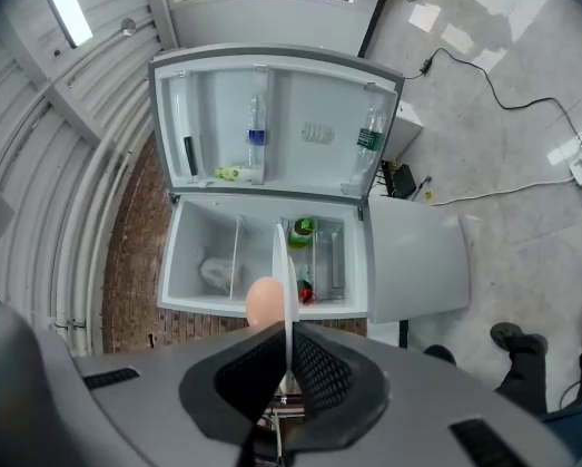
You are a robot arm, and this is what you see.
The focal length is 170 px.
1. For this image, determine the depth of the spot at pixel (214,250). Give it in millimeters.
Approximately 984mm.
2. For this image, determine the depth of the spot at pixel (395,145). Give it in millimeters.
Approximately 1269mm.
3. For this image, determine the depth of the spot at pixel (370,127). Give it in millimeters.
Approximately 461mm.
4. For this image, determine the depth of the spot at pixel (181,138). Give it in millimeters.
Approximately 477mm.
